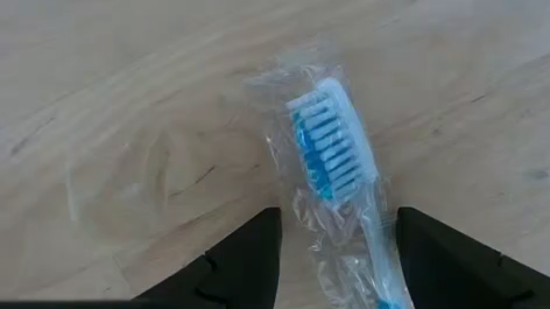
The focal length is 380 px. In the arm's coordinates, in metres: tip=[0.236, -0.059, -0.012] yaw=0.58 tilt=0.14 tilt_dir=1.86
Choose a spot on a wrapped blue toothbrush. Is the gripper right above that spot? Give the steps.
Wrapped blue toothbrush: at (332, 156)
Where the gripper would land: (336, 220)
Offset right in the image ≈ -0.002 m
Offset up in the image ≈ 0.022 m
Image right, in the arm's axes = (cos(yaw), sin(yaw)) = (cos(0.58), sin(0.58)) = (0.836, 0.548)
Image up, in the arm's axes = (-sin(yaw), cos(yaw)) = (-0.548, 0.836)
Move = offset right × image right + offset up × image up = -0.002 × (0.836, 0.548) + 0.022 × (-0.548, 0.836) = (-0.014, 0.017) m
New position = tip + move = (0.236, -0.059) + (-0.014, 0.017) = (0.222, -0.042) m
Length of the move = √((-0.014)² + 0.017²) = 0.022 m
Lined up (within 0.02 m)? 0.022 ≥ 0.02, so no
